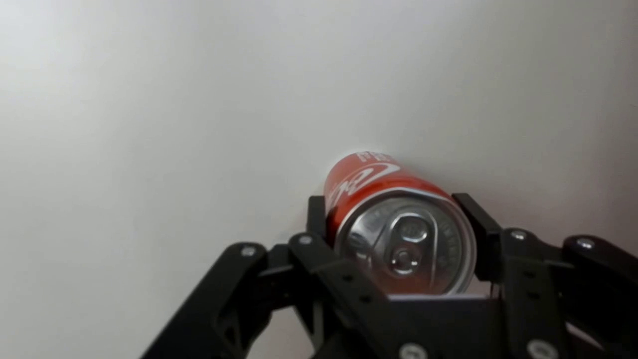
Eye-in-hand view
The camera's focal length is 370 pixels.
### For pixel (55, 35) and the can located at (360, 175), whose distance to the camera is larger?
Pixel (55, 35), I'd say.

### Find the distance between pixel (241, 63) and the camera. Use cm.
That's 22.0 centimeters.

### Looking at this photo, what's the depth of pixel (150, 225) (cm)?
23.6 centimeters, roughly.

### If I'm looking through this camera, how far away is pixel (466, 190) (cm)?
Pixel (466, 190) sits about 23.7 centimeters away.

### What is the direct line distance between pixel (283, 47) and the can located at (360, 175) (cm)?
Straight line: 9.9 centimeters.

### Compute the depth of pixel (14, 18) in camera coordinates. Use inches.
8.4 inches or so.

